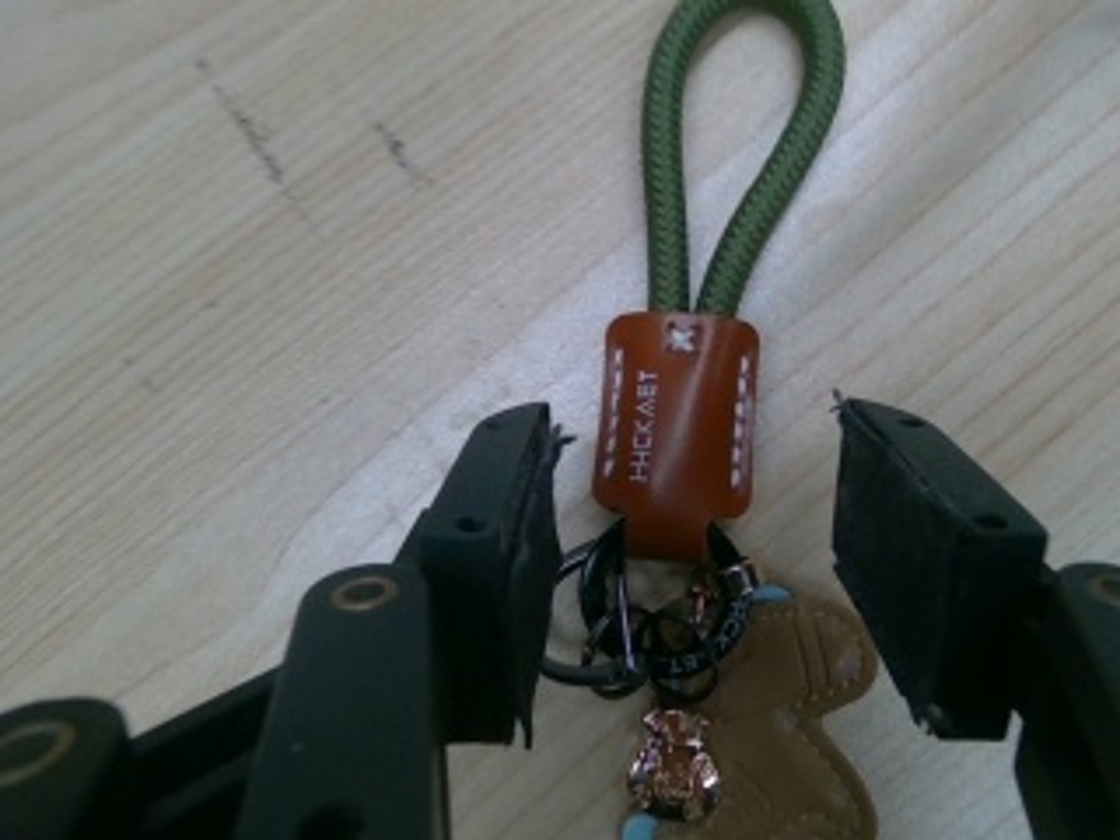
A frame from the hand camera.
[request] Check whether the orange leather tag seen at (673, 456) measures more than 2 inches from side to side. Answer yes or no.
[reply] no
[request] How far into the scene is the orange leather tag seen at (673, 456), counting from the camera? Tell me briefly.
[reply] Estimated at 4.7 inches.
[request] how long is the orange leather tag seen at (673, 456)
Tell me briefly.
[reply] 1.5 inches, roughly.
